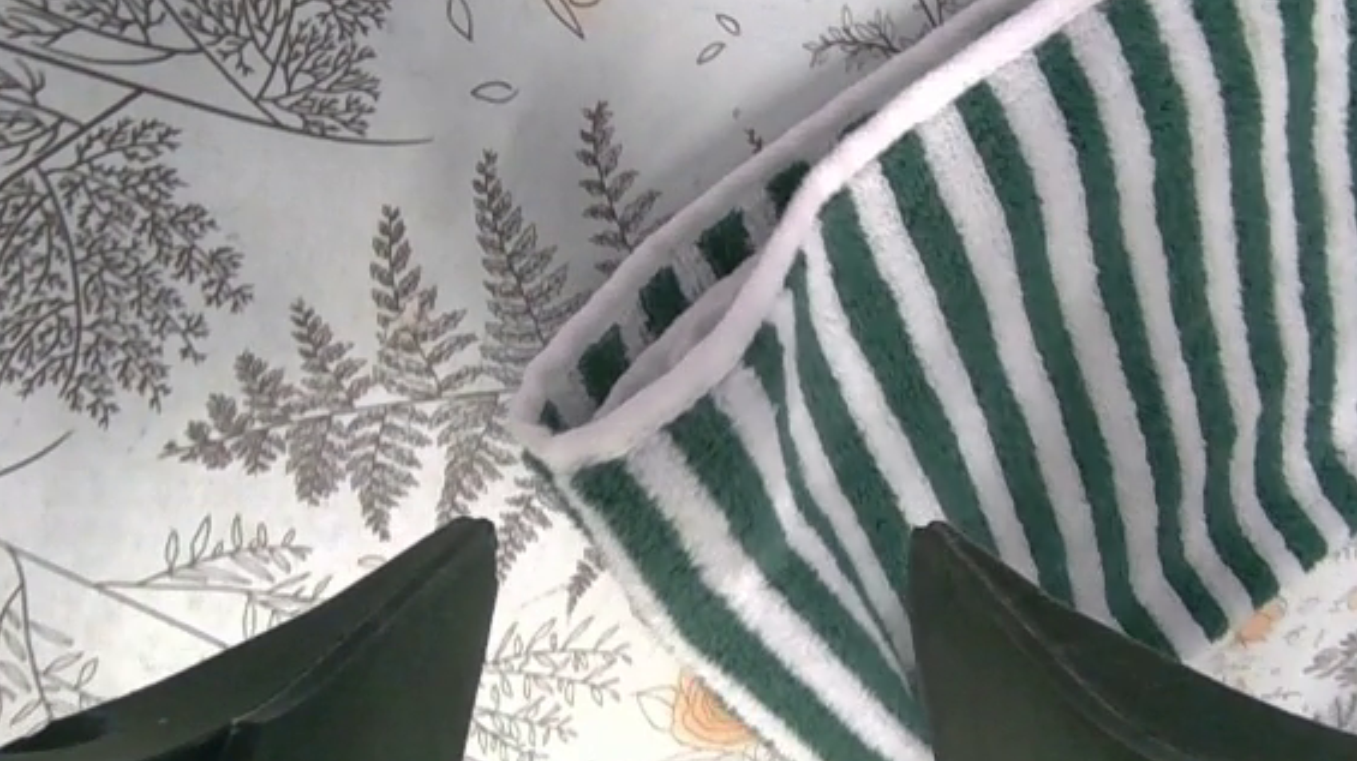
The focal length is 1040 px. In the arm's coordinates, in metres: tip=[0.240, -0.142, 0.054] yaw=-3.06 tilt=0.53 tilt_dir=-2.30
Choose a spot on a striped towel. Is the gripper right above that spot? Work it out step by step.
Striped towel: pixel (1247, 217)
Where the gripper would land: (649, 469)
Offset right in the image ≈ 0.140 m
Offset up in the image ≈ 0.020 m
Image right, in the arm's axes = (cos(yaw), sin(yaw)) = (cos(-3.06), sin(-3.06)) = (-0.997, -0.082)
Image up, in the arm's axes = (-sin(yaw), cos(yaw)) = (0.082, -0.997)
Move = offset right * image right + offset up * image up = 0.140 * (-0.997, -0.082) + 0.020 * (0.082, -0.997) = (-0.138, -0.031) m
Target = tip + move = (0.240, -0.142) + (-0.138, -0.031) = (0.102, -0.173) m
Distance to move = sqrt((-0.138)^2 + (-0.031)^2) = 0.141 m
Lined up (within 0.02 m)? 0.141 >= 0.02, so no
